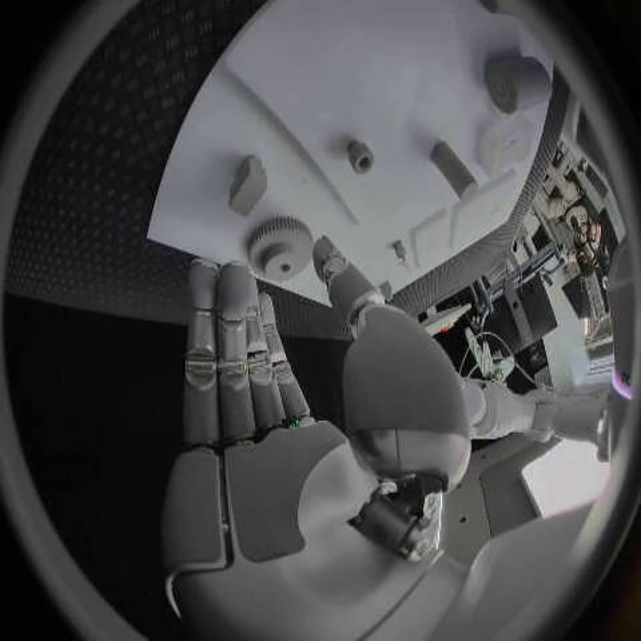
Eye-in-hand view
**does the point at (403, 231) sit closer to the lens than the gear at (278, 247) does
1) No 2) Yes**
1

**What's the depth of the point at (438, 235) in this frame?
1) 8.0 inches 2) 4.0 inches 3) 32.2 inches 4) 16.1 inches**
1

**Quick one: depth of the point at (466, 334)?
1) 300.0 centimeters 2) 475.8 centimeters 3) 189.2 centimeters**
3

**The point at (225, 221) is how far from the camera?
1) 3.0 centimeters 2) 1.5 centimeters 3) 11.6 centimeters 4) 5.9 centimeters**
3

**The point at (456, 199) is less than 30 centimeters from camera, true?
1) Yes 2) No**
1

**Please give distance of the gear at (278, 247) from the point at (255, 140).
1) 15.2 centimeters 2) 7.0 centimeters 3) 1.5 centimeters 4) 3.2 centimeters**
2

